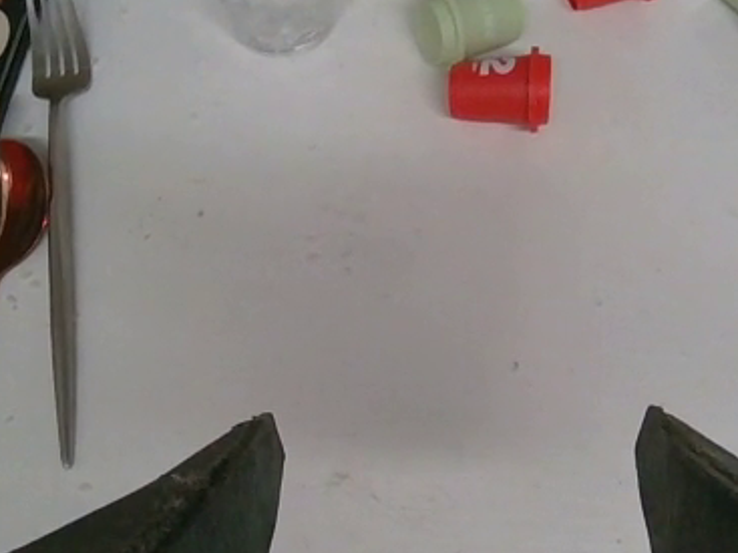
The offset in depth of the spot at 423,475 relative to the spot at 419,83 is -69 mm.
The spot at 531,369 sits 316 mm from the camera.
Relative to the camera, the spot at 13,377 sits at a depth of 324 mm.
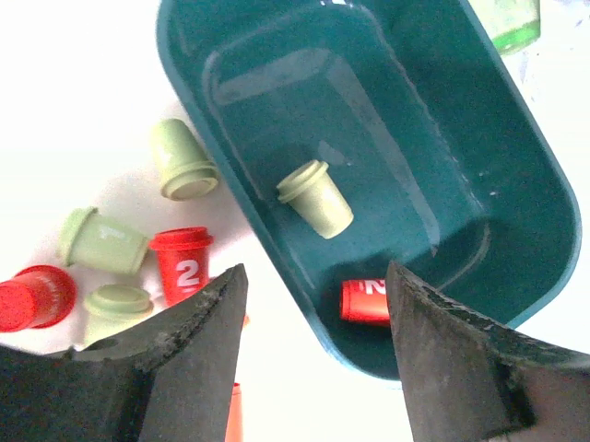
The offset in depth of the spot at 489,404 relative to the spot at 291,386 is -161 mm.
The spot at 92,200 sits 219 mm from the camera.
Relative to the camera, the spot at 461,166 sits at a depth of 252 mm.
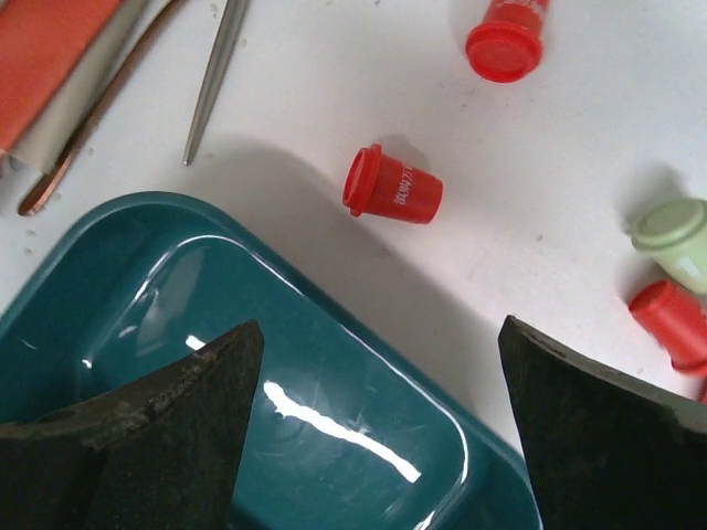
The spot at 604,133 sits 225 mm from the camera.
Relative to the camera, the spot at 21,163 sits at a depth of 236 mm.
